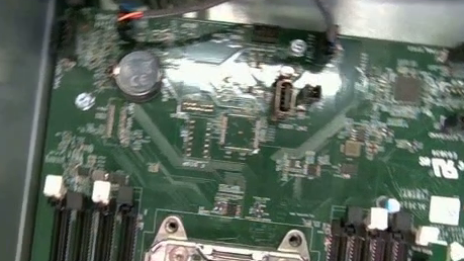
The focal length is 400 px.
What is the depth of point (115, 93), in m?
0.184
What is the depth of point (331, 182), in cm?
18.1
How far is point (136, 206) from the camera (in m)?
0.180
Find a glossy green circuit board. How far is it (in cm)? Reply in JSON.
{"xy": [407, 125], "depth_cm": 18.2}
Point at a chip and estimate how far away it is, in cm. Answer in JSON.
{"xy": [407, 92], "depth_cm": 18.2}
